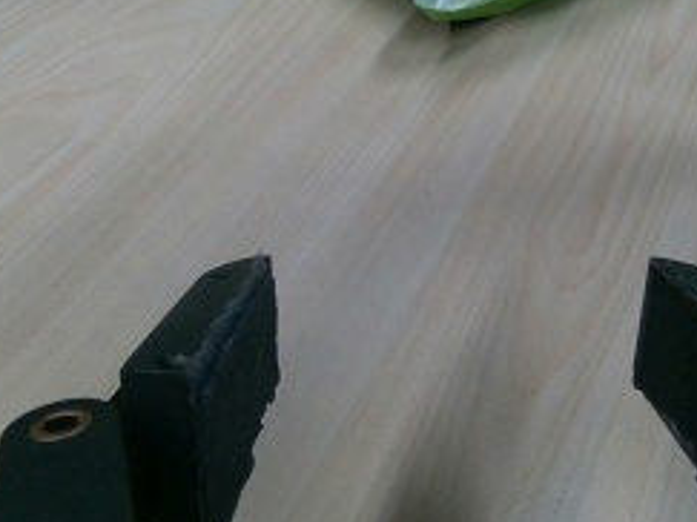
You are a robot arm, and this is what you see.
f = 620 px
**Compared with point (98, 448), is the table at (12, 133) closer to the camera? Format: JSON**
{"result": false}

**Does point (555, 500) or point (156, 98) sit farther from the camera? Format: JSON**
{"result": "point (156, 98)"}

**Not the pixel distance, the real one: how far is the table at (12, 133) from point (21, 299) (mm)? Format: JSON**
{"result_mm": 66}

**Which one is deeper in the image, point (380, 305) or point (228, 497)? Format: JSON**
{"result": "point (380, 305)"}

**From where this photo was taken, how far away is point (216, 253) (mm)? Format: JSON**
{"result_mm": 184}

**Report the depth value at point (21, 299). Use mm. Format: JSON**
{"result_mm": 174}

